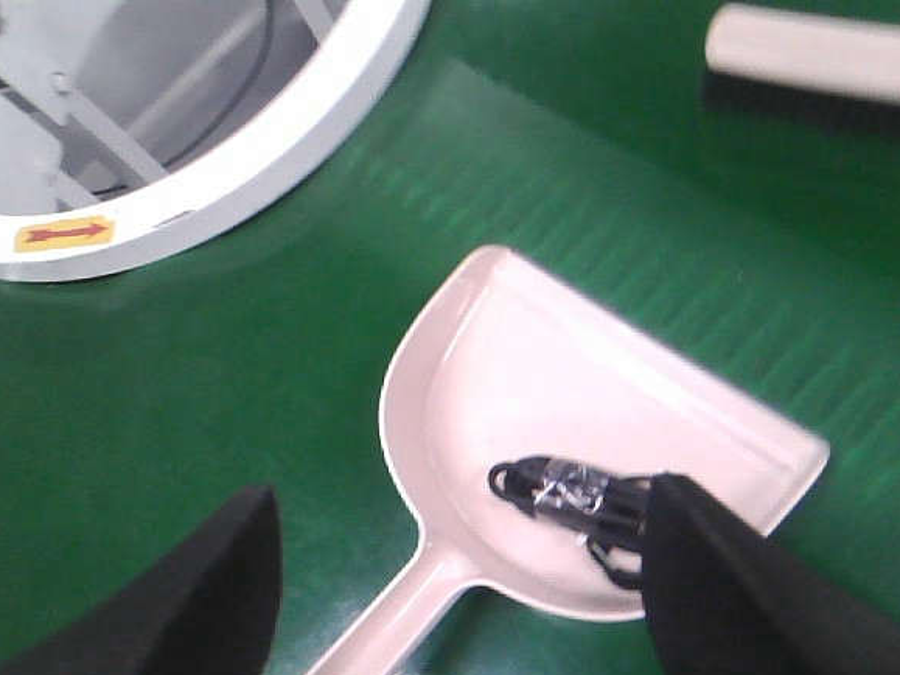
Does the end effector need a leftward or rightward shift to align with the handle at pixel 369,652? Left.
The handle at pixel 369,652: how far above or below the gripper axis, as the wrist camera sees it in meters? Down 0.195 m.
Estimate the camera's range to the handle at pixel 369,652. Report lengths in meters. 0.359 m.
